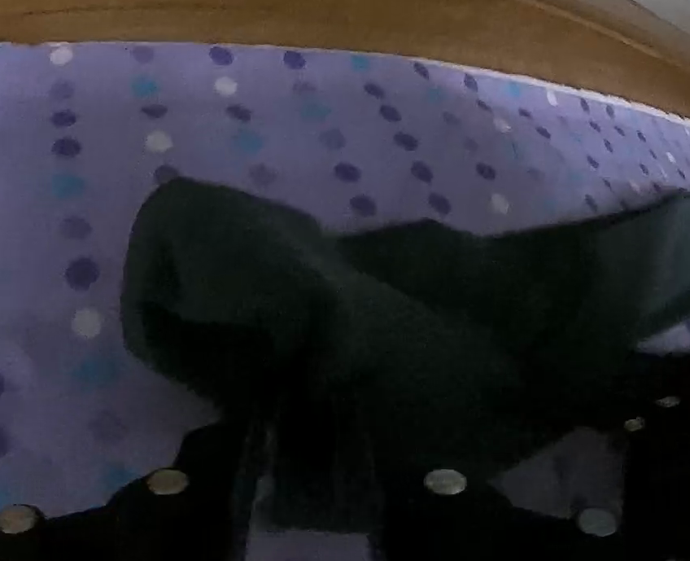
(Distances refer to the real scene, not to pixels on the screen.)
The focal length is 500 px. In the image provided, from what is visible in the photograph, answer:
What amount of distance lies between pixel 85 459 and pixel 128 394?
0.026 metres

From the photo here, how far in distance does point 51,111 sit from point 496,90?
0.270m

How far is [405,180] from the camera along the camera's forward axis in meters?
0.236

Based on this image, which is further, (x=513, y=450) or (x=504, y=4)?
(x=504, y=4)

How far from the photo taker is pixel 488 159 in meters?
0.269

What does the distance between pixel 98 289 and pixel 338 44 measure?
193 mm

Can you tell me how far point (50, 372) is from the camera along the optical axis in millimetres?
142

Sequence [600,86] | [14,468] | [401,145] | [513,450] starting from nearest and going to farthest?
[14,468] < [513,450] < [401,145] < [600,86]

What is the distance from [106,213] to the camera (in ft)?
0.570

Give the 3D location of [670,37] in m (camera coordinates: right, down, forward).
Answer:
(0.365, -0.260, 0.421)

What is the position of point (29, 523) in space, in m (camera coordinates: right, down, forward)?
(-0.049, 0.040, 0.062)

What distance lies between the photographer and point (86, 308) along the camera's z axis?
0.156 metres

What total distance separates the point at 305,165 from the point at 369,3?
0.367ft

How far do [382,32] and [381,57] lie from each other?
1.6 cm

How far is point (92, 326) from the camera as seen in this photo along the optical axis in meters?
0.154

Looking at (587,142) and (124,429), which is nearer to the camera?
(124,429)

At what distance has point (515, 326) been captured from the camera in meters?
0.200

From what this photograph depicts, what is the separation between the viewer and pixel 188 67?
222 millimetres

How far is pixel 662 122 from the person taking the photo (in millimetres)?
432

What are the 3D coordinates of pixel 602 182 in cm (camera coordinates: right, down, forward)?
(17.9, -6.5, 31.0)

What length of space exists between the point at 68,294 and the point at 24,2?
14.9cm

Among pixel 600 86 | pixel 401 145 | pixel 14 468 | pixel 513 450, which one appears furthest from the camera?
pixel 600 86

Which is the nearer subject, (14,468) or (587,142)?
(14,468)
